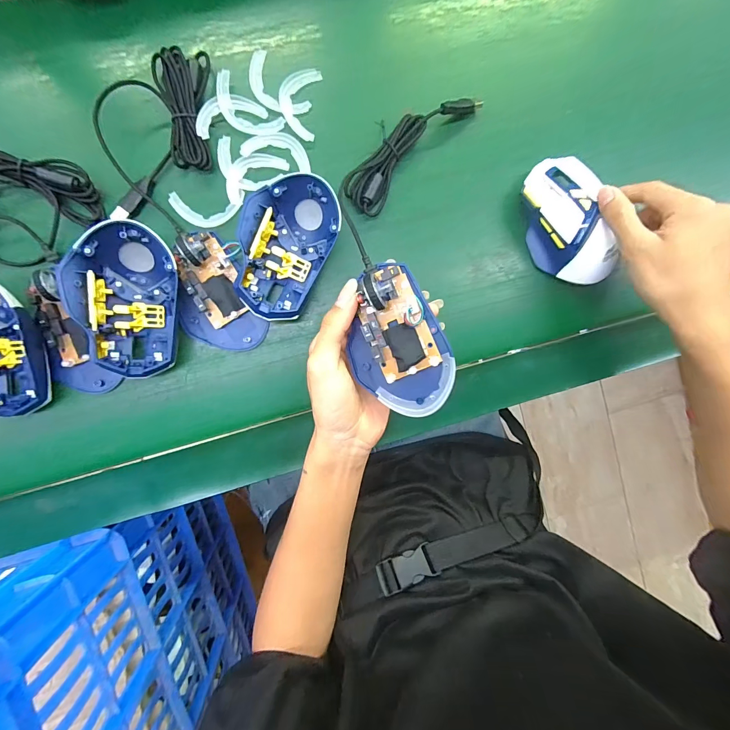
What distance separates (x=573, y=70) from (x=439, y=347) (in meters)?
0.32

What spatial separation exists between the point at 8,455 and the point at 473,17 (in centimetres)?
58.9

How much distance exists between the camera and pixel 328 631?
0.32 metres

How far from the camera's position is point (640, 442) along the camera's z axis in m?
1.12

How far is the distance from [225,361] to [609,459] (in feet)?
4.39

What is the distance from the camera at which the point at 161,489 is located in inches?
12.43

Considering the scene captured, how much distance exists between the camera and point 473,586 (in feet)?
1.05

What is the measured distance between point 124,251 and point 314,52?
0.25m

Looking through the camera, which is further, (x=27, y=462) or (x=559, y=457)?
(x=559, y=457)

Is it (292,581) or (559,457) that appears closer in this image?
(292,581)

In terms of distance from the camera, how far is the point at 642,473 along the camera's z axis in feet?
3.74

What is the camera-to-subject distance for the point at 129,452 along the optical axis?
0.32m

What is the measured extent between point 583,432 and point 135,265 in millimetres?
1346

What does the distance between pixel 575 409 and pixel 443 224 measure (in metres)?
1.09

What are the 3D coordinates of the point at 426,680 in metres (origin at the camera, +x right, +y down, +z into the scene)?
(0.043, 0.222, 0.240)

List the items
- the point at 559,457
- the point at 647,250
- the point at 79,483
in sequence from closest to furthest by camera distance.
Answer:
the point at 647,250
the point at 79,483
the point at 559,457

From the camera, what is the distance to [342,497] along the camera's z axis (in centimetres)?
29.1

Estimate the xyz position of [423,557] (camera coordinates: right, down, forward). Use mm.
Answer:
(57, 188, 334)

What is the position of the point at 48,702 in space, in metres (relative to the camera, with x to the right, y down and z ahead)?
(-0.209, 0.223, 0.226)

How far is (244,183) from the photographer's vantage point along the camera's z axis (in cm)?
30.7

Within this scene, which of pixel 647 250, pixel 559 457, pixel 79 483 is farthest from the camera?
pixel 559 457

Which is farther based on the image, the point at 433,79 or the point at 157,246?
the point at 433,79

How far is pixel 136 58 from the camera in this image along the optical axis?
29.6 cm
